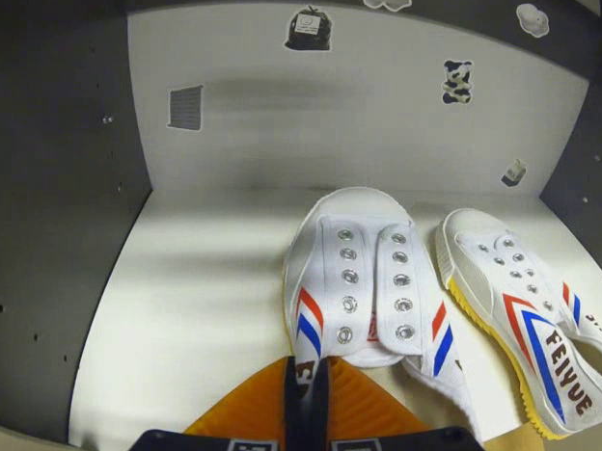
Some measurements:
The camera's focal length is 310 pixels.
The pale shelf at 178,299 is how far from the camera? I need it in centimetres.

19.9 centimetres

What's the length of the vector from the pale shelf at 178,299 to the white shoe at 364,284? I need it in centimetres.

12.7 centimetres

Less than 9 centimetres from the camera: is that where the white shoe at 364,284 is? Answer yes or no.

No

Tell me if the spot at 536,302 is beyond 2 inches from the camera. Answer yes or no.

Yes

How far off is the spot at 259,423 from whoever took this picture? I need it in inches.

3.2 inches

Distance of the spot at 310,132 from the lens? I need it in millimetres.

277 millimetres

